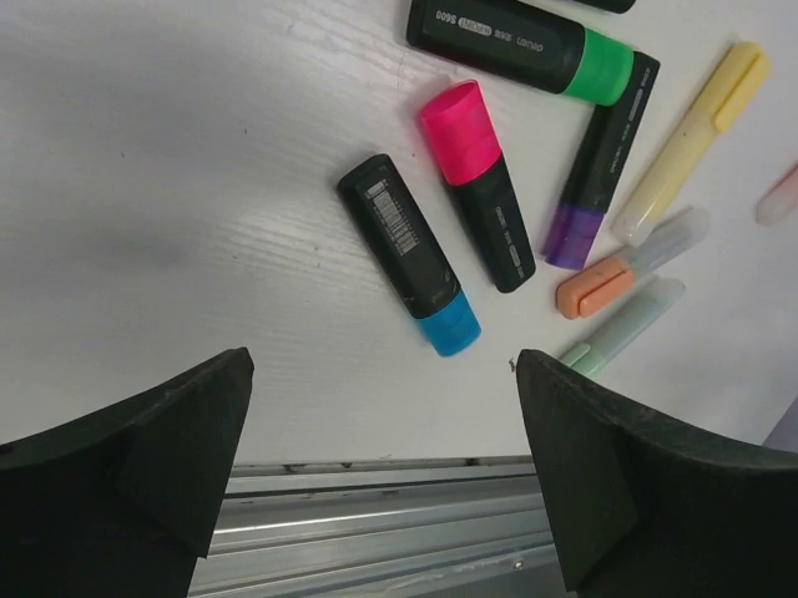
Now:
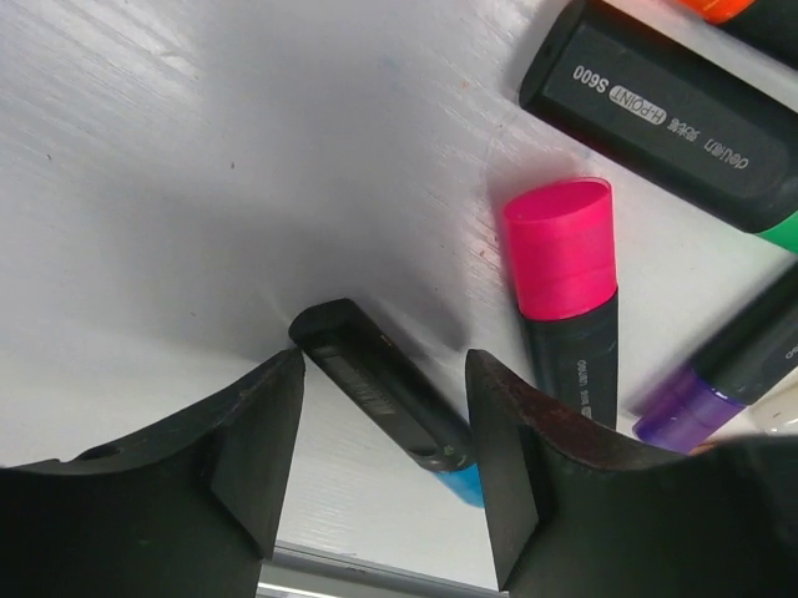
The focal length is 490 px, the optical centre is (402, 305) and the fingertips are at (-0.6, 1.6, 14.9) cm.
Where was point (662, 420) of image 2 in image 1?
[560, 243]
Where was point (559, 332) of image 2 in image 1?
[475, 189]
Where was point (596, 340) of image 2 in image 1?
[500, 188]
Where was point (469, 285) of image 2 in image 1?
[409, 178]
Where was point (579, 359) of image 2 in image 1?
[495, 206]
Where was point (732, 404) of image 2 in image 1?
[595, 215]
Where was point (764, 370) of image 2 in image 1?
[603, 185]
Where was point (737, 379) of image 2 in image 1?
[591, 195]
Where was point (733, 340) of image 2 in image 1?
[579, 172]
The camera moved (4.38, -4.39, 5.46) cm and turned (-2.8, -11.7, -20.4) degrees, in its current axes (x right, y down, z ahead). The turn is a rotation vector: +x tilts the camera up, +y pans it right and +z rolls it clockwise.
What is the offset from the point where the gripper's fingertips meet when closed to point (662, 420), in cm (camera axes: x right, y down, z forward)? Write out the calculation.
In image 1: (560, 243)
Lens distortion: small
Without the rotation = (560, 243) rotated by (2.8, 11.7, 20.4) degrees = (697, 296)
Parallax in y = 296 - 420 = -124 px
Pixels from centre = 296 - 305 = -9 px
Depth = (focal length * move down - pixels from centre * move ahead) / parallax = (490 * (-4.39) - (-9) * 5.46) / (-124) = (-2151.1 - (-49.14)) / (-124) = -2101.96 / (-124) = 17.0 cm
Right of the camera = (x - centre x) * depth / focal length = (662 - 402) * 17.0 / 490 = 9.0 cm
Down from the camera = (y - centre y) * depth / focal length = (420 - 305) * 17.0 / 490 = 4.0 cm
Offset = (right, down, depth) - fingertips = (9.0, 4.0, 17.0) - (-0.6, 1.6, 14.9) = (9.6, 2.4, 2.1) cm
Between the fingers? no
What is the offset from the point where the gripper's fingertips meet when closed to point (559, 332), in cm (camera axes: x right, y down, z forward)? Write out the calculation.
In image 1: (475, 189)
Lens distortion: small
Without the rotation = (475, 189) rotated by (2.8, 11.7, 20.4) degrees = (626, 210)
Parallax in y = 210 - 332 = -122 px
Pixels from centre = 210 - 305 = -95 px
Depth = (focal length * move down - pixels from centre * move ahead) / parallax = (490 * (-4.39) - (-95) * 5.46) / (-122) = (-2151.1 - (-518.7)) / (-122) = -1632.4 / (-122) = 13.4 cm
Right of the camera = (x - centre x) * depth / focal length = (559 - 402) * 13.4 / 490 = 4.3 cm
Down from the camera = (y - centre y) * depth / focal length = (332 - 305) * 13.4 / 490 = 0.7 cm
Offset = (right, down, depth) - fingertips = (4.3, 0.7, 13.4) - (-0.6, 1.6, 14.9) = (4.9, -0.9, -1.5) cm
Between the fingers? maybe
